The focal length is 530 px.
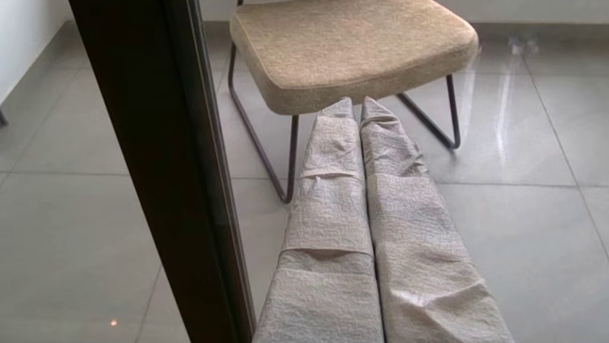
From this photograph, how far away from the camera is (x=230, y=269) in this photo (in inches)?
28.88

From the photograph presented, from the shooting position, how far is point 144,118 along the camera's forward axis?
52.7cm

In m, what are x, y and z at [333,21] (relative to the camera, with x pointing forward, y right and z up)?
(1.475, 0.083, 0.418)

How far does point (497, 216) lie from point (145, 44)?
118.5 centimetres

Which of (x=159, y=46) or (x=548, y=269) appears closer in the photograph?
(x=159, y=46)

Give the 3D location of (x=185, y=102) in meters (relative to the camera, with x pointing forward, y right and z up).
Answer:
(0.516, -0.115, 0.066)

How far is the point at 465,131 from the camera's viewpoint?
164.5 centimetres

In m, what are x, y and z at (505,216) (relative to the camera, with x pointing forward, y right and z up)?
(1.421, 0.542, -0.123)

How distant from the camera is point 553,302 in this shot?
1.236 meters

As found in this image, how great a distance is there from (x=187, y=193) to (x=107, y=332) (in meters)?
0.794

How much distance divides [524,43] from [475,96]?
37.0 centimetres

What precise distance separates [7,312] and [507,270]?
122.0 cm

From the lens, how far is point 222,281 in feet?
2.379

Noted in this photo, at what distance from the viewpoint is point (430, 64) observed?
4.346 feet

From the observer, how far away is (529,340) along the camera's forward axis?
3.824 ft

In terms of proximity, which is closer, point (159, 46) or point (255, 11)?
point (159, 46)

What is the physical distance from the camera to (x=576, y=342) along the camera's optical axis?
117.0 centimetres

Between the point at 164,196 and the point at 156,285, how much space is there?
2.566ft

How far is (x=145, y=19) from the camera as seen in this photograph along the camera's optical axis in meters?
0.448

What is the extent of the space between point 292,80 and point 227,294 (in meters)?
0.638
